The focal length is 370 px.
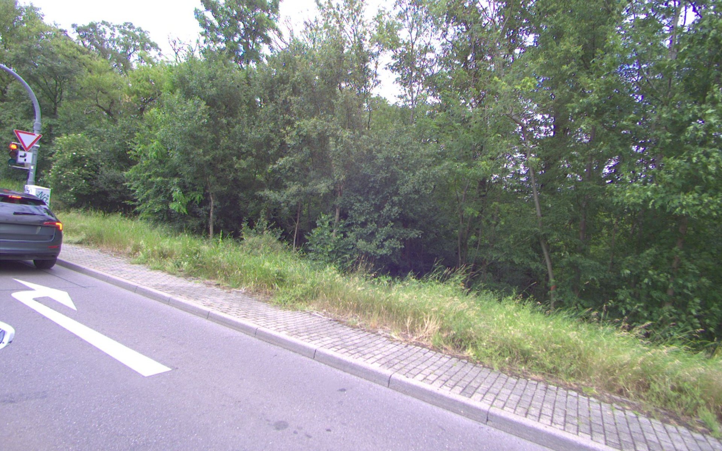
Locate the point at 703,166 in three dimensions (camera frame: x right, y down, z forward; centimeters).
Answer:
(651, -127, 708)

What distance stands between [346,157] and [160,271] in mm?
5550

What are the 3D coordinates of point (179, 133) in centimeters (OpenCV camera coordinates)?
(-682, -368, 1386)

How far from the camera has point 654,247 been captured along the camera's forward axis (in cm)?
1007

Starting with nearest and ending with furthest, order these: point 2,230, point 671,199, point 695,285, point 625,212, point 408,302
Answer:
point 408,302 < point 2,230 < point 671,199 < point 695,285 < point 625,212

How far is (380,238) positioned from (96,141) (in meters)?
17.6

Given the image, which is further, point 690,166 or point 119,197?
point 119,197

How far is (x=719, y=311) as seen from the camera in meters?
8.16

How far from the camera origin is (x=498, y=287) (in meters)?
13.3

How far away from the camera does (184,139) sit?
14.0 m

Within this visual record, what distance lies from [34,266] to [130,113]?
17.5 meters

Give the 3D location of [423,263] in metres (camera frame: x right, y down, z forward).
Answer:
(2.37, 1.03, 14.30)

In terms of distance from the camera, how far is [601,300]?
10703 millimetres

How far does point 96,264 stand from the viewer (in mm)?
8237

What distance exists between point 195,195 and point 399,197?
9.54 metres

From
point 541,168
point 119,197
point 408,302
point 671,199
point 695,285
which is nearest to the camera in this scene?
point 408,302

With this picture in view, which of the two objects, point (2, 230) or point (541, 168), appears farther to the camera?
point (541, 168)

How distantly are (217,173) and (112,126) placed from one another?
11.9 metres

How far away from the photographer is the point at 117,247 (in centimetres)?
1005

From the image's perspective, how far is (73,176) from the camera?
1838cm

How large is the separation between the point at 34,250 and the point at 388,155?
8.28 metres

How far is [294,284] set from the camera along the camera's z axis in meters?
6.86

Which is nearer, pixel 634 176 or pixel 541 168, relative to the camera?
pixel 634 176
